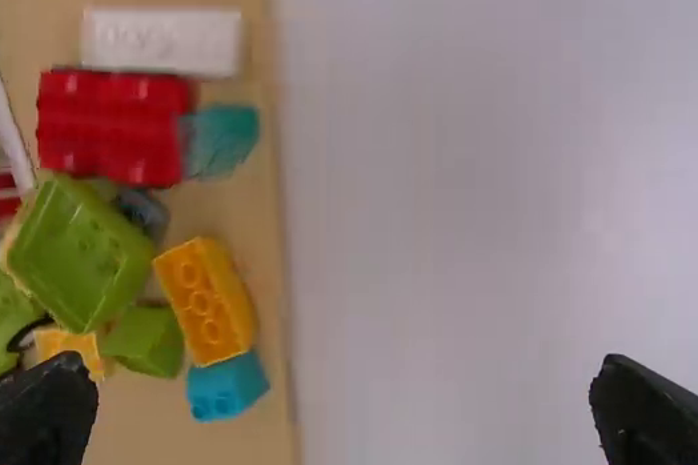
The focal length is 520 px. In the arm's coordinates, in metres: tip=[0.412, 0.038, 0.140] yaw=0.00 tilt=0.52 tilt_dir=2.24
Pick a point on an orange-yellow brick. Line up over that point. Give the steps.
Orange-yellow brick: at (207, 300)
Where the gripper would land: (454, 246)
Gap right in the picture ≈ -0.123 m
Gap up in the picture ≈ -0.030 m
Picture right, in the arm's axes = (cos(yaw), sin(yaw)) = (cos(0.00), sin(0.00)) = (1.000, 0.000)
Picture up, in the arm's axes = (-sin(yaw), cos(yaw)) = (0.000, 1.000)
Move = gap right × picture right + gap up × picture up = -0.123 × (1.000, 0.000) + (-0.030) × (0.000, 1.000) = (-0.123, -0.030) m
Goal = tip + move = (0.412, 0.038) + (-0.123, -0.030) = (0.289, 0.008) m
Distance to move = √((-0.123)² + (-0.030)²) = 0.127 m
Lined up already (within 0.02 m)? 0.127 ≥ 0.02, so no
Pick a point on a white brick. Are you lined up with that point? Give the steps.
White brick: at (161, 41)
Where the gripper would land: (454, 246)
Gap right in the picture ≈ -0.148 m
Gap up in the picture ≈ 0.104 m
Picture right, in the arm's axes = (cos(yaw), sin(yaw)) = (cos(0.00), sin(0.00)) = (1.000, 0.000)
Picture up, in the arm's axes = (-sin(yaw), cos(yaw)) = (0.000, 1.000)
Move = gap right × picture right + gap up × picture up = -0.148 × (1.000, 0.000) + 0.104 × (0.000, 1.000) = (-0.148, 0.104) m
Goal = tip + move = (0.412, 0.038) + (-0.148, 0.104) = (0.264, 0.142) m
Distance to move = √((-0.148)² + 0.104²) = 0.181 m
Lined up (within 0.02 m)? 0.181 ≥ 0.02, so no
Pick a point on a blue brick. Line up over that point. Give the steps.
Blue brick: at (227, 388)
Where the gripper would land: (454, 246)
Gap right in the picture ≈ -0.111 m
Gap up in the picture ≈ -0.075 m
Picture right, in the arm's axes = (cos(yaw), sin(yaw)) = (cos(0.00), sin(0.00)) = (1.000, 0.000)
Picture up, in the arm's axes = (-sin(yaw), cos(yaw)) = (0.000, 1.000)
Move = gap right × picture right + gap up × picture up = -0.111 × (1.000, 0.000) + (-0.075) × (0.000, 1.000) = (-0.111, -0.075) m
Goal = tip + move = (0.412, 0.038) + (-0.111, -0.075) = (0.301, -0.037) m
Distance to move = √((-0.111)² + (-0.075)²) = 0.134 m
Lined up already (within 0.02 m)? 0.134 ≥ 0.02, so no
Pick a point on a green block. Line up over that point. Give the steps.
Green block: at (76, 251)
Where the gripper would land: (454, 246)
Gap right in the picture ≈ -0.199 m
Gap up in the picture ≈ -0.007 m
Picture right, in the arm's axes = (cos(yaw), sin(yaw)) = (cos(0.00), sin(0.00)) = (1.000, 0.000)
Picture up, in the arm's axes = (-sin(yaw), cos(yaw)) = (0.000, 1.000)
Move = gap right × picture right + gap up × picture up = -0.199 × (1.000, 0.000) + (-0.007) × (0.000, 1.000) = (-0.199, -0.007) m
Goal = tip + move = (0.412, 0.038) + (-0.199, -0.007) = (0.213, 0.031) m
Distance to move = √((-0.199)² + (-0.007)²) = 0.199 m
Lined up already (within 0.02 m)? 0.199 ≥ 0.02, so no
